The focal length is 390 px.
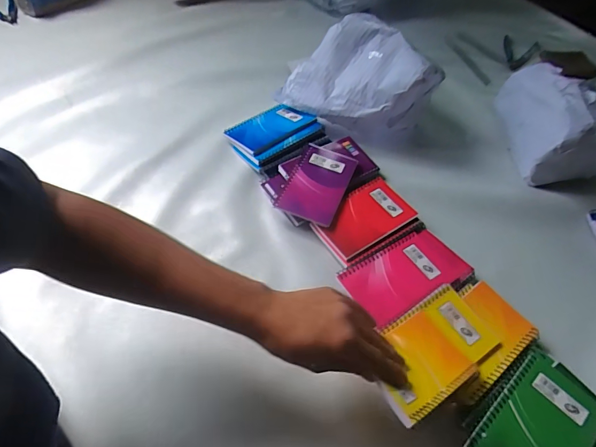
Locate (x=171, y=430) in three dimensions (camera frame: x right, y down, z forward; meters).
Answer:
(-0.127, 0.207, 0.388)

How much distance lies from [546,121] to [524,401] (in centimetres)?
39.0

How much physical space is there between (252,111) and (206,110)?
79mm

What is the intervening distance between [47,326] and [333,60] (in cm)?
52.3

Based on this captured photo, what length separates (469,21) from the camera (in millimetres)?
881

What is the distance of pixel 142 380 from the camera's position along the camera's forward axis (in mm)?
408

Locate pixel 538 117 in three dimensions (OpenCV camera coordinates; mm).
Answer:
(351, -155, 564)

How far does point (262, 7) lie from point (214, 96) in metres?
0.359

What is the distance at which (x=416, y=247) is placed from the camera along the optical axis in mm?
501

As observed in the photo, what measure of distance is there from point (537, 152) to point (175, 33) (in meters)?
0.714

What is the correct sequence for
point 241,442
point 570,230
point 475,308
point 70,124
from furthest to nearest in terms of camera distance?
point 70,124 → point 570,230 → point 475,308 → point 241,442

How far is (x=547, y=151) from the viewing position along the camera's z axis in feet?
1.787

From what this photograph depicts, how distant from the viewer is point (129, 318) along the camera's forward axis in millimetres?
439

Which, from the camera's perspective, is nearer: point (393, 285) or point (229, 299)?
point (229, 299)

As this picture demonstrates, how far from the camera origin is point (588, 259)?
53.7cm

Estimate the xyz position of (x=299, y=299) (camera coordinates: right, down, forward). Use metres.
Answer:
(0.001, 0.068, 0.347)

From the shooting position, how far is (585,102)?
534mm

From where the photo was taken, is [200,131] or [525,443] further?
[200,131]

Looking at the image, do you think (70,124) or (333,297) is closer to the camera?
(333,297)

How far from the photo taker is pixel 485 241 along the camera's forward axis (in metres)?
0.569

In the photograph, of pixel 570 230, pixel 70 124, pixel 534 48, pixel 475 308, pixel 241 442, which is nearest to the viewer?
pixel 241 442

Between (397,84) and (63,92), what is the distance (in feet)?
1.799

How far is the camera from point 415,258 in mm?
493
